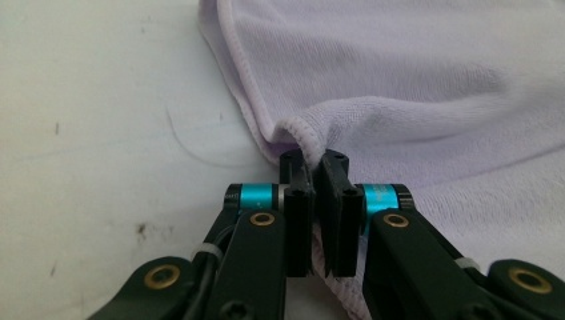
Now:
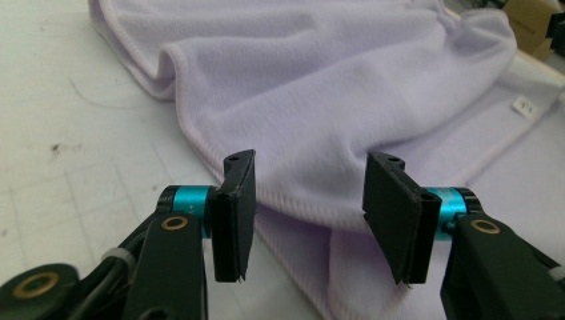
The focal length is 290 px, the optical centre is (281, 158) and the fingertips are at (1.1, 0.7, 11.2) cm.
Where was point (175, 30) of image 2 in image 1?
[307, 51]
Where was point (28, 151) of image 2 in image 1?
[110, 230]
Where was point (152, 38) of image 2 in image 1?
[274, 57]
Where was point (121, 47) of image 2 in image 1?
[232, 65]
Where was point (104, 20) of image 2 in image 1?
[217, 23]
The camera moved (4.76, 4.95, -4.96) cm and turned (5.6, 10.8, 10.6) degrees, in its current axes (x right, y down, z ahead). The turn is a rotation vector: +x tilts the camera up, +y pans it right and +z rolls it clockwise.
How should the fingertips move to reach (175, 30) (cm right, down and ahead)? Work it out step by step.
Same point in image 1: (307, 51)
Lens distortion: small
Without the rotation = (307, 51) rotated by (-5.6, -10.8, -10.6) degrees = (235, 84)
Shift in x = 235 - 175 = 60 px
Pixels from centre = 235 - 281 = -46 px
Depth = (focal length * move right - pixels from centre * move ahead) / shift = (290 * 4.76 - (-46) * (-4.96)) / 60 = (1380.4 - 228.16) / 60 = 1152.24 / 60 = 19.2 cm
Right of the camera = (x - centre x) * depth / focal length = (175 - 281) * 19.2 / 290 = -7.0 cm
Down from the camera = (y - centre y) * depth / focal length = (30 - 158) * 19.2 / 290 = -8.5 cm
Offset = (right, down, depth) - fingertips = (-7.0, -8.5, 19.2) - (1.1, 0.7, 11.2) = (-8.1, -9.2, 8.0) cm
Would closing now pinch that exact spot? no
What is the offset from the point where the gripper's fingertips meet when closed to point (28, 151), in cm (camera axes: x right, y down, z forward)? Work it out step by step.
Same point in image 1: (110, 230)
Lens distortion: small
Without the rotation = (110, 230) rotated by (-5.6, -10.8, -10.6) degrees = (41, 316)
Shift in y = 316 - 151 = 165 px
Pixels from centre = 316 - 158 = 158 px
Depth = (focal length * move down - pixels from centre * move ahead) / shift = (290 * 4.95 - 158 * (-4.96)) / 165 = (1435.5 - (-783.68)) / 165 = 2219.18 / 165 = 13.4 cm
Right of the camera = (x - centre x) * depth / focal length = (28 - 281) * 13.4 / 290 = -11.7 cm
Down from the camera = (y - centre y) * depth / focal length = (151 - 158) * 13.4 / 290 = -0.3 cm
Offset = (right, down, depth) - fingertips = (-11.7, -0.3, 13.4) - (1.1, 0.7, 11.2) = (-12.8, -1.0, 2.2) cm
Would closing now pinch that exact spot? no
